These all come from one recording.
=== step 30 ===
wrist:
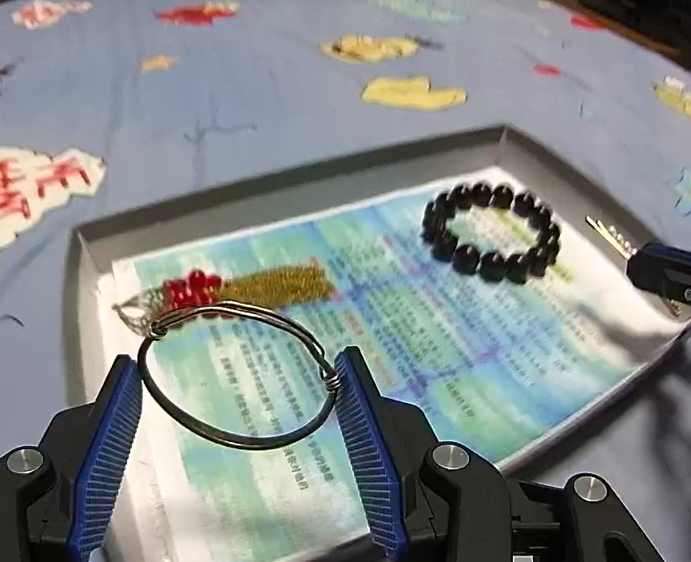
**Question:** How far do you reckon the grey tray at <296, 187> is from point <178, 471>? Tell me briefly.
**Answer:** Straight-line distance, the grey tray at <296, 187> to point <178, 471>: 7 inches.

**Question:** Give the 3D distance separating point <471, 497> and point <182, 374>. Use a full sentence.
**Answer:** Point <182, 374> lies at a distance from point <471, 497> of about 6 inches.

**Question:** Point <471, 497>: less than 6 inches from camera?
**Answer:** yep

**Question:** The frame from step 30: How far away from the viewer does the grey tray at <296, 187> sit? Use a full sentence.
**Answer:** In camera coordinates, the grey tray at <296, 187> has a depth of 11 inches.

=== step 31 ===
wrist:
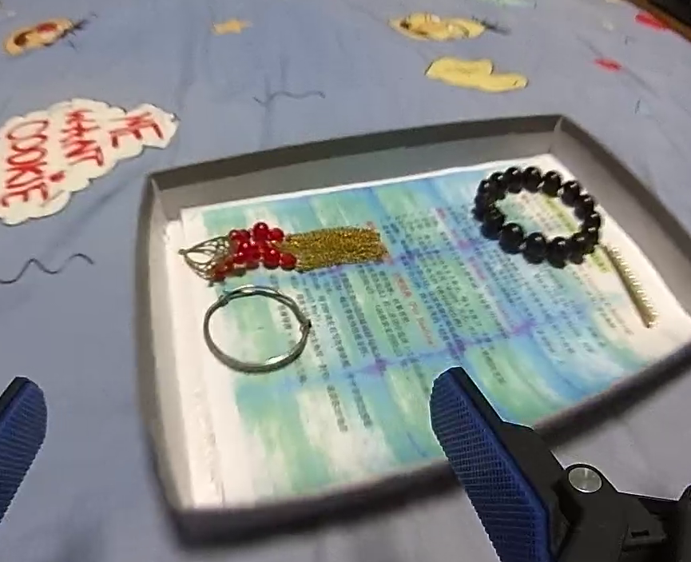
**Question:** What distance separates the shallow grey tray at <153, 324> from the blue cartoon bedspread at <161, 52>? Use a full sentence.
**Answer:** A straight line from the shallow grey tray at <153, 324> to the blue cartoon bedspread at <161, 52> would be 14 inches long.

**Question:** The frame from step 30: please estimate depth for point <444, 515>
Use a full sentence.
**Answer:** The distance from the camera to point <444, 515> is 3 inches.

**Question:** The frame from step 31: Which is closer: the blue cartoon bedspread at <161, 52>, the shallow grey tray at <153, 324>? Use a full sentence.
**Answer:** The nearer to the camera, of the blue cartoon bedspread at <161, 52> and the shallow grey tray at <153, 324>, is the shallow grey tray.

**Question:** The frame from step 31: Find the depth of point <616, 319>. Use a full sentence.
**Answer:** Point <616, 319> is at a depth of 10 inches.

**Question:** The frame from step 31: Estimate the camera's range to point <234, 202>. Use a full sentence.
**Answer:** Point <234, 202> lies at roughly 11 inches from the camera.

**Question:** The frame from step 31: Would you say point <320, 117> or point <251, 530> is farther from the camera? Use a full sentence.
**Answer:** Measured from the camera, the farther of point <320, 117> and point <251, 530> is point <320, 117>.

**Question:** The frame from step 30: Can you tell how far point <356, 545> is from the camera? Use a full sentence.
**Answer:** Judging by eye, point <356, 545> is 5 inches from the camera.

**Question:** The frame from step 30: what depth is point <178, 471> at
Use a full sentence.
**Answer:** Judging by eye, point <178, 471> is 7 inches from the camera.

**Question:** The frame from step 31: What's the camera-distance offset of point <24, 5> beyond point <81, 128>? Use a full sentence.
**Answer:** Relative to the camera, point <24, 5> is deeper than point <81, 128> by 9 inches.

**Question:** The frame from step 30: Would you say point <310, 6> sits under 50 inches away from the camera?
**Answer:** yep

